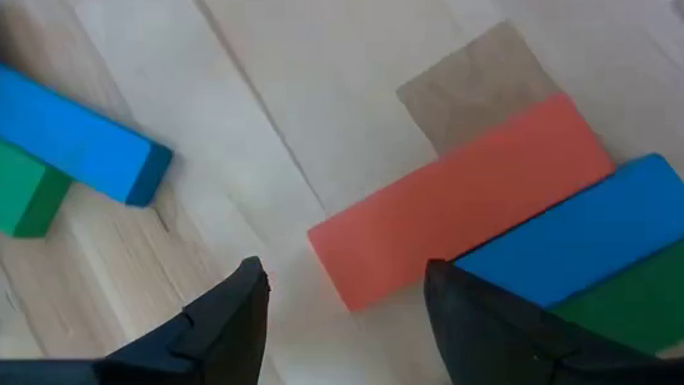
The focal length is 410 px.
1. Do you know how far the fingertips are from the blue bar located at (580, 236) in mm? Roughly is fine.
72
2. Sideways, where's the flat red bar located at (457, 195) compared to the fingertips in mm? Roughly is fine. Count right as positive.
+35
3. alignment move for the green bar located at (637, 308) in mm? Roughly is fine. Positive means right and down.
+84, +10
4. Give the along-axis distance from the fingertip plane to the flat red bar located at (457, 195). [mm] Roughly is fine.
22
